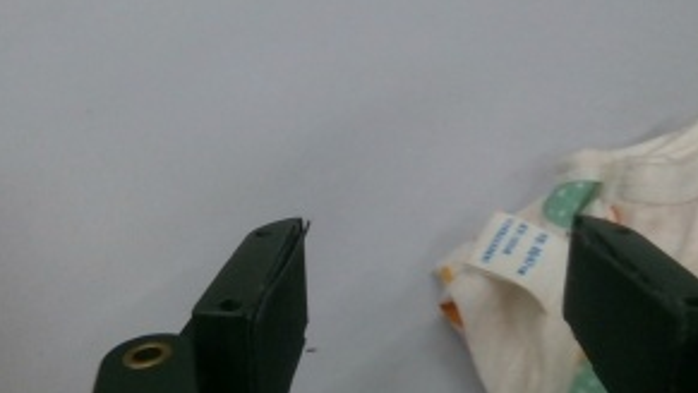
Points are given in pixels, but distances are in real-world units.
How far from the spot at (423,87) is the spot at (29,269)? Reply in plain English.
About 15.6 centimeters.
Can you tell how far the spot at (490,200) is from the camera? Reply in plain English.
The depth is 17.5 centimeters.
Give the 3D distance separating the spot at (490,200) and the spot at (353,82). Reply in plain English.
It's about 7.7 centimeters.
